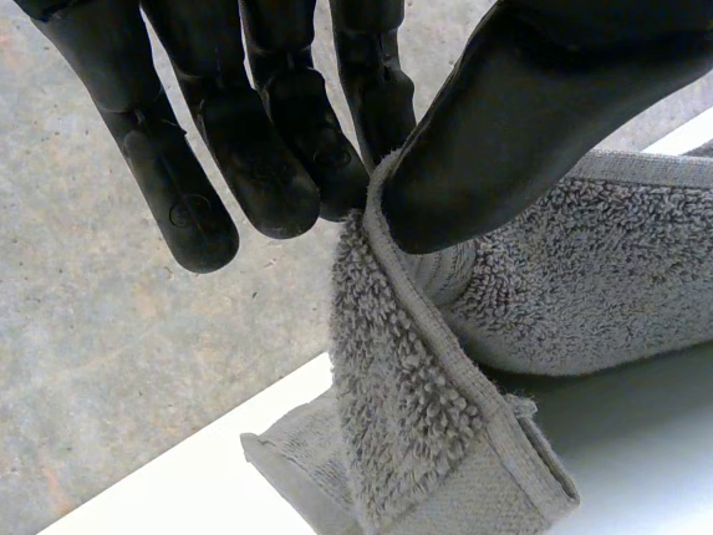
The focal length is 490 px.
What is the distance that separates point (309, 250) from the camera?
0.576 meters

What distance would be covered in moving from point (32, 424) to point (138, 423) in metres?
0.099

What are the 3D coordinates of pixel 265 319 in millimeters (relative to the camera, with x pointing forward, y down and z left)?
(558, 59, 104)

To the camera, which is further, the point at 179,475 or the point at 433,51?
the point at 433,51

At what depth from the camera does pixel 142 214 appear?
516mm

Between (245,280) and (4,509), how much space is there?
323mm

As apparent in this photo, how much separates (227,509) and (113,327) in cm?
24.1

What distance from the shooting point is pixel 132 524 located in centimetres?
41.0

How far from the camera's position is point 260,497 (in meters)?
0.359

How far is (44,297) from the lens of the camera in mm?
484

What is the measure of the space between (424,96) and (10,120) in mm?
467

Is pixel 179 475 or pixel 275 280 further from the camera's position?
pixel 275 280

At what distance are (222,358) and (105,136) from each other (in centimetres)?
26.9

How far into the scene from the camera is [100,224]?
1.647 ft

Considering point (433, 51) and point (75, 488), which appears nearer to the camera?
point (75, 488)

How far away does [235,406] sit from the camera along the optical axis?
54.5cm

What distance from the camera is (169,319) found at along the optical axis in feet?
1.718

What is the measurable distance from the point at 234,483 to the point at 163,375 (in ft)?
0.582

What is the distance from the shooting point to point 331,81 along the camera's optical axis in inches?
23.19

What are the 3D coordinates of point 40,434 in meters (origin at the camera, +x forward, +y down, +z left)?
(0.481, 0.168, 0.317)

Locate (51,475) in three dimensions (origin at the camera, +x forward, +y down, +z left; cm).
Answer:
(48.4, 21.1, 30.8)
